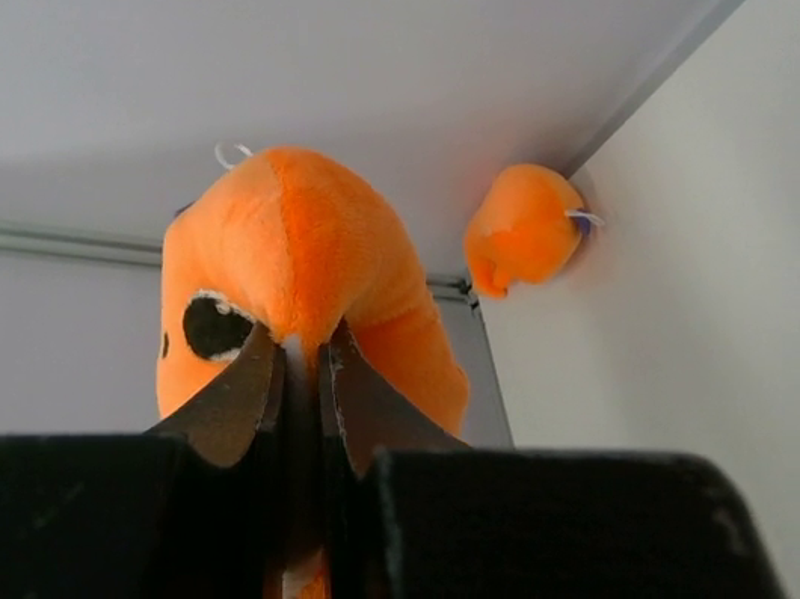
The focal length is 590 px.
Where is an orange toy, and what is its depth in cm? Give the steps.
Pixel: (529, 225)
Edges: (483, 202), (560, 268)
Size in the image = √((560 − 483)² + (268 − 202)²) = 101 px
Real size ≈ 10.3 cm
Distance = focal length × real size / size in the image = 590 × 10.3 / 101 = 60.2 cm
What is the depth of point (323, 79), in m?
0.544
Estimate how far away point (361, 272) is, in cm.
13.1
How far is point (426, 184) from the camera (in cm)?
67.4
